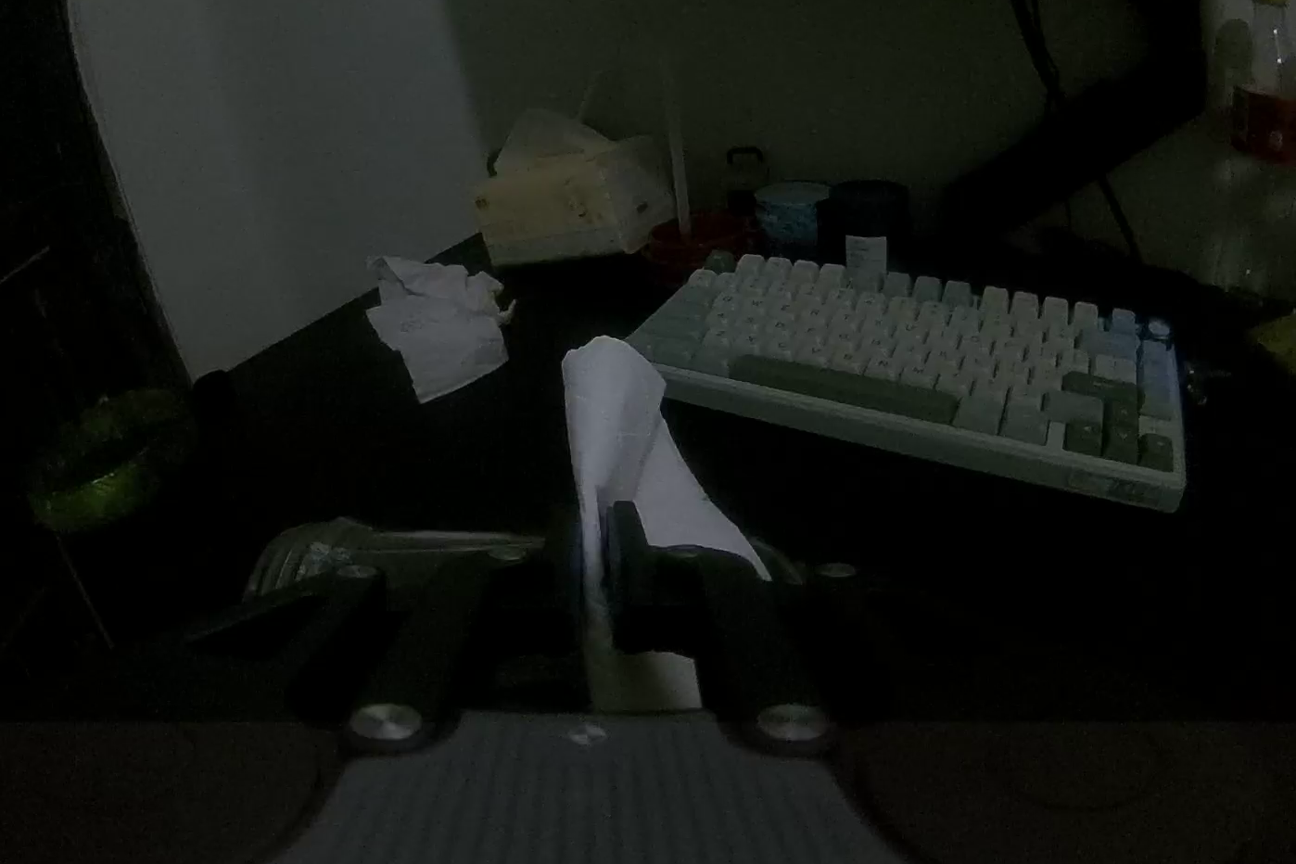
[request] If the photo were mistakenly rotated 180 degrees and then flipped left-to-right, which side of centre would the keyboard at (1044, 390) be on, right or left?
[reply] Right
[request] If you cut the picture in two and binned the half without the part of the keyboard at (1044, 390), which half, right or left, did you bin?
[reply] Left
